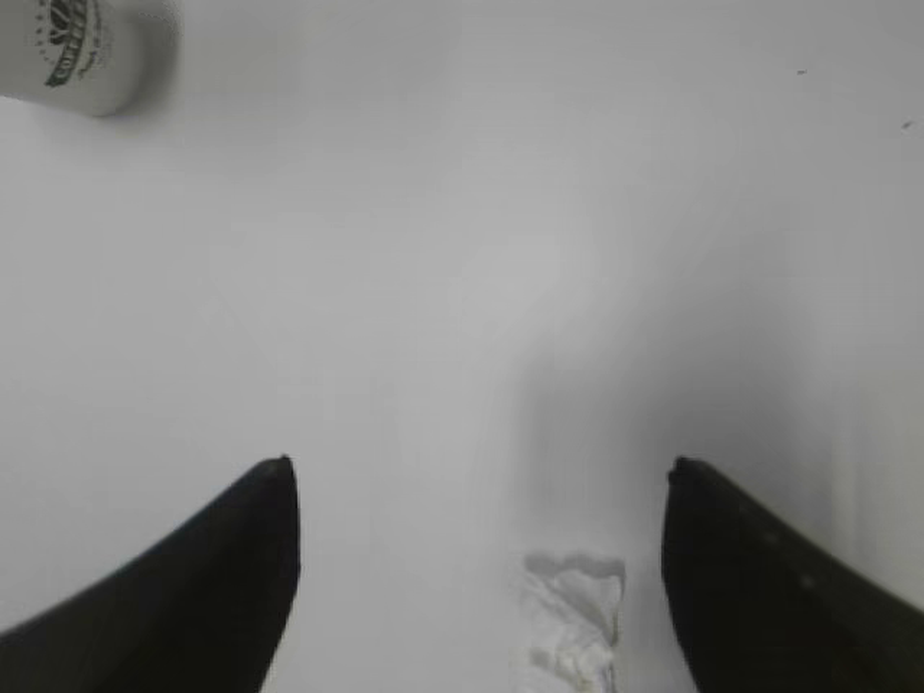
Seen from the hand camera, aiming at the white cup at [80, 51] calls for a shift up.
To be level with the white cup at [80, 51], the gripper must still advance twenty-six centimetres.
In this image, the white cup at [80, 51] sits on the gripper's left.
